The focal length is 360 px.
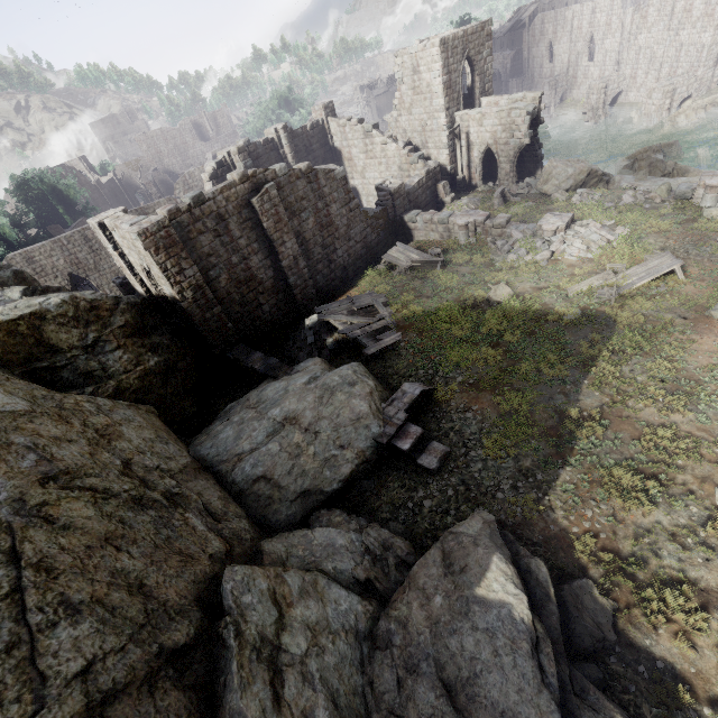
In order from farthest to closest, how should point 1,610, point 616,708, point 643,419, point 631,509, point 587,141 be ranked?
point 587,141
point 643,419
point 631,509
point 616,708
point 1,610

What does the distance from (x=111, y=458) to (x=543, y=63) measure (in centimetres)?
7182

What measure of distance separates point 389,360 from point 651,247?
1193 cm

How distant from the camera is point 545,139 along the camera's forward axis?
1785 inches

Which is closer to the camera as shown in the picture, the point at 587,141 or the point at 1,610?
the point at 1,610

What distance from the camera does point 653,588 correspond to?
693cm

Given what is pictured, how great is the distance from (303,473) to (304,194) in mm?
13861

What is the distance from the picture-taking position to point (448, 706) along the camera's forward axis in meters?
5.36

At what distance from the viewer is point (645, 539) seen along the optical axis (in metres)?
7.55

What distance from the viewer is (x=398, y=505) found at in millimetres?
9828

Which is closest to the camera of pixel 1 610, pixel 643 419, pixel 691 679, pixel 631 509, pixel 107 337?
pixel 1 610

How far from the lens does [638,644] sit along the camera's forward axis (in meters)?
6.41

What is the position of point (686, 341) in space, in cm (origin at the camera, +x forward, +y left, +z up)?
(1099, -1001, 53)

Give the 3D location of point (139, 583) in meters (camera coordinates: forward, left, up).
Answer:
(5.85, 3.57, -3.67)

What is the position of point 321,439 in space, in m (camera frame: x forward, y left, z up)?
(10.84, 1.14, -2.42)

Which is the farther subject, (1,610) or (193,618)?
(193,618)

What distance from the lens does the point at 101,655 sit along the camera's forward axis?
464cm

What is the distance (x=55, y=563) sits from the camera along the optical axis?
5.32m

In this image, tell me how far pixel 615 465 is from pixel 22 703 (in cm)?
1120

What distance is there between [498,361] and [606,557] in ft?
22.2

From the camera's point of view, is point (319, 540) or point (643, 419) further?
point (643, 419)

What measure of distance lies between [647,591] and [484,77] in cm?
3379

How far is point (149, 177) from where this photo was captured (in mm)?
70312
